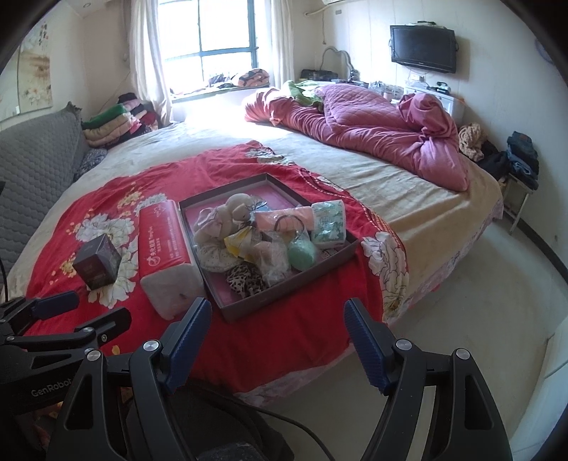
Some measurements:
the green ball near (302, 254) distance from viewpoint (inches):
11.4
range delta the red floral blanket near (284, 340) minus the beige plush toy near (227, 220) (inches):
-1.8
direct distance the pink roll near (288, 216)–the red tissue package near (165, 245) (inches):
7.0
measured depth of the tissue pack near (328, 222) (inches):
13.3
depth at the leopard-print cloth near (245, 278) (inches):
10.9
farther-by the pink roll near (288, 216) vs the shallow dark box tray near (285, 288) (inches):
1.7
